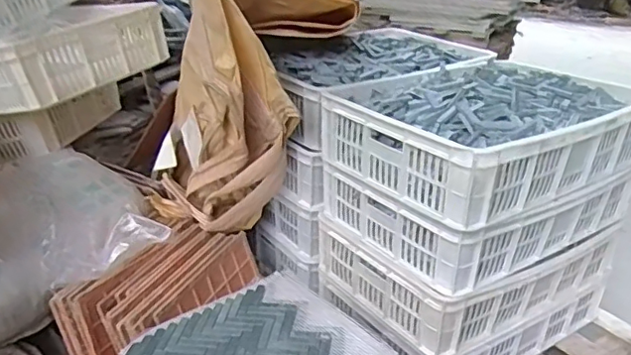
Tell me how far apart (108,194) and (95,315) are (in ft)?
0.895

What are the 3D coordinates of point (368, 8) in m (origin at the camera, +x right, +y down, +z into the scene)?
(0.250, -0.785, 2.715)

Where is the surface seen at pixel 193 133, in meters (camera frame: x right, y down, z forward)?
(-0.272, -0.098, 1.309)

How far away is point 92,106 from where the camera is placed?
1409 mm

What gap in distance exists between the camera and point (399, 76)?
1286 millimetres

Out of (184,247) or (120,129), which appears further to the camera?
(120,129)

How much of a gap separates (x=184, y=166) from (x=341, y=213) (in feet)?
1.513

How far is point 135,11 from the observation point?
1266 millimetres

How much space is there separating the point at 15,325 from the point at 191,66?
60.7 cm

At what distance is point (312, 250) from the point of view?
1.396 metres

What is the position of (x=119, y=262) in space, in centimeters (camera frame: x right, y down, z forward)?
(-37.4, 16.3, 110.5)

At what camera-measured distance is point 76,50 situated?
1163 mm

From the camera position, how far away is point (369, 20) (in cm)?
287.9

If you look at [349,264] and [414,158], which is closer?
[414,158]

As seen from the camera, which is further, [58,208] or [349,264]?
[349,264]

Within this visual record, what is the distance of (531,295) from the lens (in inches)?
46.53

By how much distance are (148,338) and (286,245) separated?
616mm

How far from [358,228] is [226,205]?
12.57 inches

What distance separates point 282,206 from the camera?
56.79 inches

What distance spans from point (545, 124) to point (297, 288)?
1.785 ft

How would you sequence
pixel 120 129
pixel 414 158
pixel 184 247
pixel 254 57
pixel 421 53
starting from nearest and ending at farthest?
pixel 414 158, pixel 254 57, pixel 184 247, pixel 421 53, pixel 120 129

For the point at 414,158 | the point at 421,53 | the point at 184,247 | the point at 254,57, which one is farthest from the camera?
the point at 421,53

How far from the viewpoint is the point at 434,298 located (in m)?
1.049
